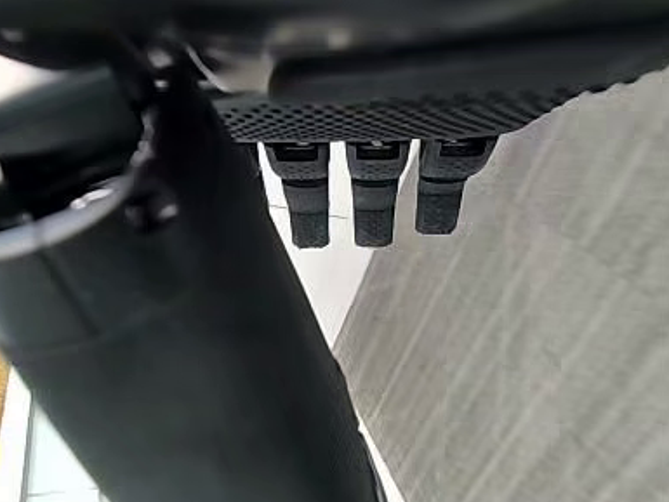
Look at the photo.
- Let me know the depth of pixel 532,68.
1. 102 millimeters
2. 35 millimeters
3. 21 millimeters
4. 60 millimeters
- 4.
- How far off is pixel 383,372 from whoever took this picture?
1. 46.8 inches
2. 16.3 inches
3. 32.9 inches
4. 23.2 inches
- 1.
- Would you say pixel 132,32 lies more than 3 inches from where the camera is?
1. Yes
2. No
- 2.
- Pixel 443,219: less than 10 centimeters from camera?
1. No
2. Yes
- 1.
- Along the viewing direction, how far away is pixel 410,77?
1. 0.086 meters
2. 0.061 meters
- 2.
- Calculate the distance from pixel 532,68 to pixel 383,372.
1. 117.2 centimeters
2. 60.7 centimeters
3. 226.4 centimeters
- 1.
